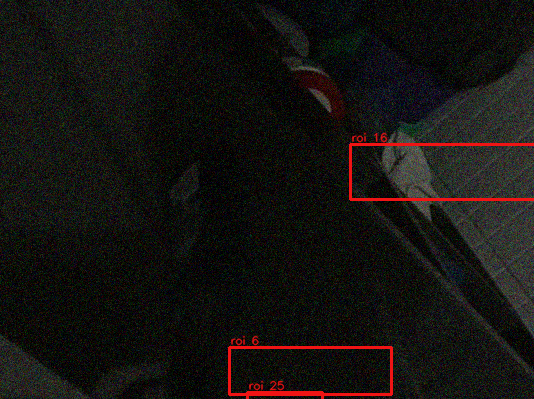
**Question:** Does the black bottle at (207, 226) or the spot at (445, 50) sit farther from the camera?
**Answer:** spot at (445, 50)

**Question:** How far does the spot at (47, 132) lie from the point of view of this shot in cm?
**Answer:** 39.5

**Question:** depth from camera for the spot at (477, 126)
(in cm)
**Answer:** 126.1

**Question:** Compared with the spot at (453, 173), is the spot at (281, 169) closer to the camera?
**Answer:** yes

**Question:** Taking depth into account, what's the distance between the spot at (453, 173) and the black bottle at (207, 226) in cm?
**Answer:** 95.3

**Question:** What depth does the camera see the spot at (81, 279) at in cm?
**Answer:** 43.6

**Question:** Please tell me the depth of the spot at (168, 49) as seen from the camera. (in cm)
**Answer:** 38.2

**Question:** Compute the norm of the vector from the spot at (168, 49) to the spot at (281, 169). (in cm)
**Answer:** 8.9

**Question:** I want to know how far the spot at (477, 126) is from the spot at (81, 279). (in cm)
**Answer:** 96.3

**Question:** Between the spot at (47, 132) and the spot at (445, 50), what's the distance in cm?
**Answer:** 100.6

